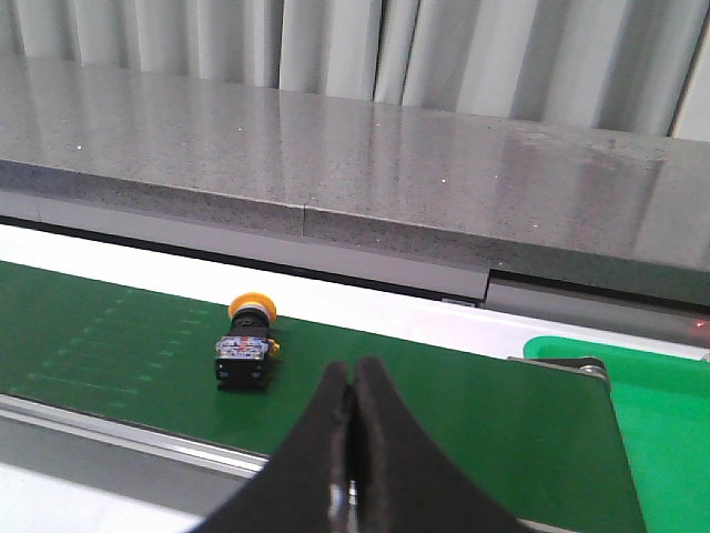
How far is the point at (99,458) away from the point at (584,77)?
(1) 107 centimeters
(2) 49 centimeters
Answer: 1
Can you see whether the point at (584,77) or the point at (99,458) is farther from the camera?
(1) the point at (99,458)
(2) the point at (584,77)
Answer: 2
How much extra depth does the point at (438,70) have over the point at (369,337)?
(1) 38 centimeters
(2) 70 centimeters
Answer: 2
Estimate depth: the point at (523,334).
(1) 60 centimeters
(2) 108 centimeters
(3) 34 centimeters
Answer: 1
What's the distance from my viewpoint to the point at (574,297)?
(1) 173 centimeters
(2) 62 centimeters
(3) 104 centimeters
(4) 288 centimeters
Answer: 2
